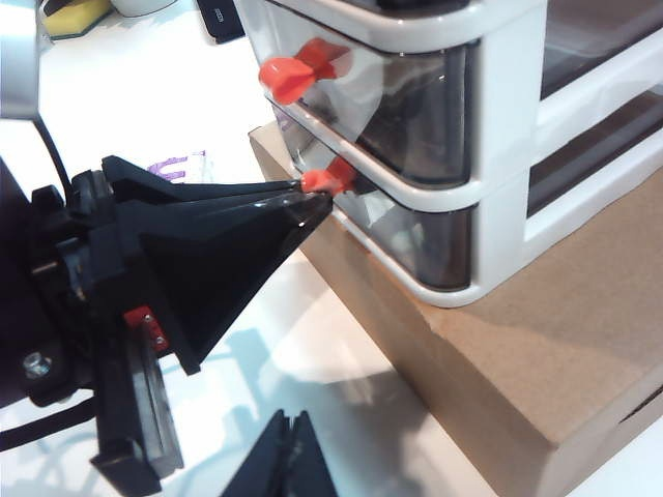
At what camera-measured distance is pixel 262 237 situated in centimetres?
17.5

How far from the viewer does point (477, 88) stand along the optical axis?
0.119 meters

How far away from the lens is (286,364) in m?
0.281

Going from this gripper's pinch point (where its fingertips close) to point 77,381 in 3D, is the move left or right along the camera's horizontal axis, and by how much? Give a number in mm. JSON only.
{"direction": "left", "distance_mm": 69}

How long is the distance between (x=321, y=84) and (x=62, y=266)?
102 millimetres

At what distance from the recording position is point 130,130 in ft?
1.730

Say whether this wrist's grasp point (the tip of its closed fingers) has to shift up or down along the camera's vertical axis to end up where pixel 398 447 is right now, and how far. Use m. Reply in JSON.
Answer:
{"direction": "down", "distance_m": 0.063}

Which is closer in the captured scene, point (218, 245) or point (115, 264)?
point (115, 264)

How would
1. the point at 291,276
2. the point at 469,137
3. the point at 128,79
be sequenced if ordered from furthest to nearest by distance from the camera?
the point at 128,79, the point at 291,276, the point at 469,137

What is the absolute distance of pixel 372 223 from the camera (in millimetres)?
190

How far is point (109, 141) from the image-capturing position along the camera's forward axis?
20.49 inches

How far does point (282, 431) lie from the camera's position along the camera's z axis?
0.296 ft

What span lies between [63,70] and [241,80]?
33.6 cm

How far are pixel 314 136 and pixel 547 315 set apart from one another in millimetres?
111

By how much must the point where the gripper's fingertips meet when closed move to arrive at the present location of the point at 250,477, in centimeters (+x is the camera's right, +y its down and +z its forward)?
(-0.6, 0.1, -1.7)

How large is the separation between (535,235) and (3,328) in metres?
0.174

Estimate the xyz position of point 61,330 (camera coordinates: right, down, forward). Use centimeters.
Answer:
(-8.0, 2.4, 13.8)

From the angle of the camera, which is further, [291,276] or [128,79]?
[128,79]

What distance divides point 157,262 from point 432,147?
0.307ft

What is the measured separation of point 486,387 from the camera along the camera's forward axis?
0.160m

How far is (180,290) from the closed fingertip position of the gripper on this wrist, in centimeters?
8.2

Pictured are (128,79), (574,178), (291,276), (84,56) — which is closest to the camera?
(574,178)

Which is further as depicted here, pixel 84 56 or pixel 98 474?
pixel 84 56

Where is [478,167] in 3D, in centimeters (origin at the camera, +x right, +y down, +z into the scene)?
(4.0, -2.3, 13.6)

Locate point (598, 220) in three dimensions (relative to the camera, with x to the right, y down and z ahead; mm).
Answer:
(105, -11, 191)

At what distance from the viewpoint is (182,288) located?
0.161m

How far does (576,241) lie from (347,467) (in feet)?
0.493
